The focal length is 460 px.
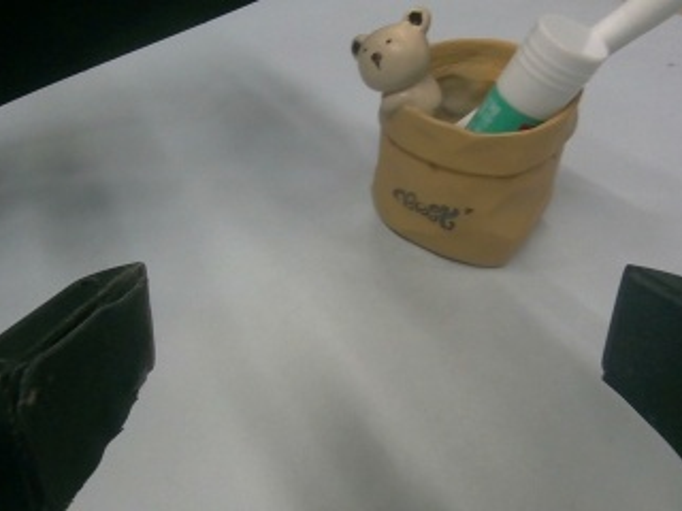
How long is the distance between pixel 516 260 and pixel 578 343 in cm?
4.7

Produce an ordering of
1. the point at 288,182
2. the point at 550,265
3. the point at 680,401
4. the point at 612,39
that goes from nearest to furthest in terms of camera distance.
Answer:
1. the point at 680,401
2. the point at 612,39
3. the point at 550,265
4. the point at 288,182

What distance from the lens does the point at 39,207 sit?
0.994 ft

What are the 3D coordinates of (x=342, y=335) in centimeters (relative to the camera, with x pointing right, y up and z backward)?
(0.0, -3.6, -20.8)

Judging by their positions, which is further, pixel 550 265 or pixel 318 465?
pixel 550 265

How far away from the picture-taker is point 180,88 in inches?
14.94

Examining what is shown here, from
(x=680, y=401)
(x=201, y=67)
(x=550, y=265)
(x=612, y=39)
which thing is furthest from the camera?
(x=201, y=67)

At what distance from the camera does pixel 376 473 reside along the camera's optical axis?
0.555 feet

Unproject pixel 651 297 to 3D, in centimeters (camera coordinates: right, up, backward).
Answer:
(4.9, -0.7, -7.5)

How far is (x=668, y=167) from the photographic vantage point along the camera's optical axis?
24.5cm

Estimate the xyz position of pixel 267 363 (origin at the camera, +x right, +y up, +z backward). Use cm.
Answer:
(-3.3, -4.8, -20.5)

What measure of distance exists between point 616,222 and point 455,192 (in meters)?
0.10

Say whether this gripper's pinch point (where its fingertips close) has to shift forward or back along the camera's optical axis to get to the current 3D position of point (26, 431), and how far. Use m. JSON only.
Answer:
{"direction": "back", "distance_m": 0.058}

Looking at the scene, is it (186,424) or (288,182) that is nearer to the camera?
(186,424)

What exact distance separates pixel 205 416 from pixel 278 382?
3.3cm

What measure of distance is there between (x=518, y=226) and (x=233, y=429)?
0.480 feet

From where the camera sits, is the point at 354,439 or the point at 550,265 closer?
the point at 354,439

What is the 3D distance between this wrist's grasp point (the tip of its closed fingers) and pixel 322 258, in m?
0.13

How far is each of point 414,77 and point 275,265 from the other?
4.54 inches

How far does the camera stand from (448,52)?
0.21 metres

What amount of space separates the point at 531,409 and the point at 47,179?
33.5 centimetres

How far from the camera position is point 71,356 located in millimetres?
63

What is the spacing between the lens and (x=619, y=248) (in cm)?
21.7

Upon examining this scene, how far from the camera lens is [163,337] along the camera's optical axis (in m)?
0.22

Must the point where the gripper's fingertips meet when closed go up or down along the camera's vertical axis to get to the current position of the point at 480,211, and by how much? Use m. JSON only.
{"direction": "up", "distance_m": 0.024}

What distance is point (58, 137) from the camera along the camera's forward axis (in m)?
0.36

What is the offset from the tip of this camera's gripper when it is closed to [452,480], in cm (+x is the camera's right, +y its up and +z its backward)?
(3.3, -7.3, -5.2)
